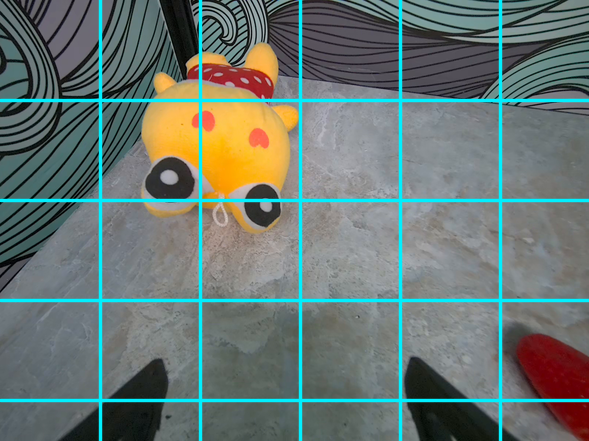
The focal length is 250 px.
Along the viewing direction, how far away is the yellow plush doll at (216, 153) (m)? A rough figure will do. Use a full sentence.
The photo places the yellow plush doll at (216, 153) at a depth of 0.17 m.

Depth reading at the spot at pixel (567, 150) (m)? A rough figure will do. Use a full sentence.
The range from the camera to the spot at pixel (567, 150) is 0.28 m.

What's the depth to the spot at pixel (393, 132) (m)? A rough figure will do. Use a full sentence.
In camera coordinates, the spot at pixel (393, 132) has a depth of 0.30 m.

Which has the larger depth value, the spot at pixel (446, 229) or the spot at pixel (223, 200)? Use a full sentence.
When the spot at pixel (446, 229) and the spot at pixel (223, 200) are compared by camera distance, the farther is the spot at pixel (446, 229).

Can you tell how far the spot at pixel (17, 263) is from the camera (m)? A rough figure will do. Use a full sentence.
The distance between the camera and the spot at pixel (17, 263) comes out to 0.23 m.

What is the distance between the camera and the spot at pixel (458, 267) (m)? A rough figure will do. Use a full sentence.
The estimated depth of the spot at pixel (458, 267) from the camera is 0.20 m.

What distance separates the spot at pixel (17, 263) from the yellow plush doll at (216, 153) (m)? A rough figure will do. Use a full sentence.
From the spot at pixel (17, 263) to the yellow plush doll at (216, 153) it is 0.24 m.

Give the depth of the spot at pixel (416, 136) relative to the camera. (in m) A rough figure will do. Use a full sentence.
From where the picture was taken, the spot at pixel (416, 136) is about 0.29 m away.

